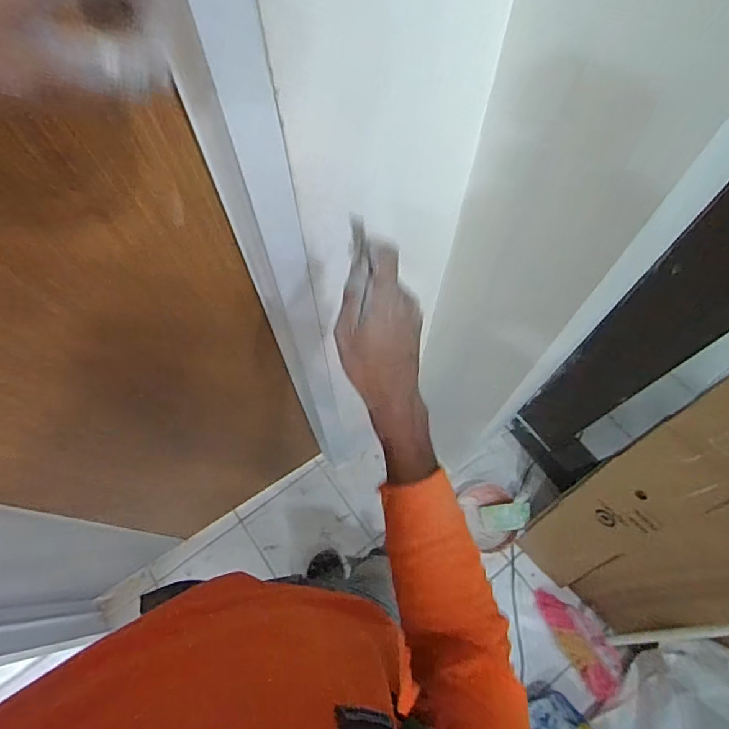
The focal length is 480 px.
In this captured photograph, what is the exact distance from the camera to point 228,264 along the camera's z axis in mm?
587

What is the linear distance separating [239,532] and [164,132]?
123.4cm

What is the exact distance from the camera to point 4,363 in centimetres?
54.2

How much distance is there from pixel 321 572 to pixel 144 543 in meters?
0.514

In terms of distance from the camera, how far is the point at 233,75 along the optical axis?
341 mm

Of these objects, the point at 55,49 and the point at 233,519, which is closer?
the point at 55,49

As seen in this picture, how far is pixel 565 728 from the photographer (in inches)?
48.84

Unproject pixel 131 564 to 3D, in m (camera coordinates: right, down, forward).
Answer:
(-0.655, 0.561, 1.349)

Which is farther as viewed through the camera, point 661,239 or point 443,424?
point 443,424

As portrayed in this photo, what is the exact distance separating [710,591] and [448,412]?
2.167ft

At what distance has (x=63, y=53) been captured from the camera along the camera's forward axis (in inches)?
6.83

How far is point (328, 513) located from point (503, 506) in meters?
0.519

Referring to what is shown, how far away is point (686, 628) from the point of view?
3.750 feet

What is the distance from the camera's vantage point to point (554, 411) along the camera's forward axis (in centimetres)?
130.7

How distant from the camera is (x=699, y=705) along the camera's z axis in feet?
3.329

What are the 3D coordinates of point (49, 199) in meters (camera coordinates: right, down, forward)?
(-0.261, -0.138, 0.399)

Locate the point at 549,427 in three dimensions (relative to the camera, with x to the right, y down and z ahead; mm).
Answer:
(514, 175, 1332)

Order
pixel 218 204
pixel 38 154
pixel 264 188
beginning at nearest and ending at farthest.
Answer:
pixel 38 154 < pixel 264 188 < pixel 218 204

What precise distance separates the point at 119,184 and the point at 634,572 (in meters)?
1.342

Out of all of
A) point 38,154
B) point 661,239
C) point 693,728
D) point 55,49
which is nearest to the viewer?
point 55,49

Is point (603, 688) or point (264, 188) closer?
point (264, 188)

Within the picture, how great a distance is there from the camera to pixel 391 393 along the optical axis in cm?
41.0

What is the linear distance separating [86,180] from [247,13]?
0.646 feet
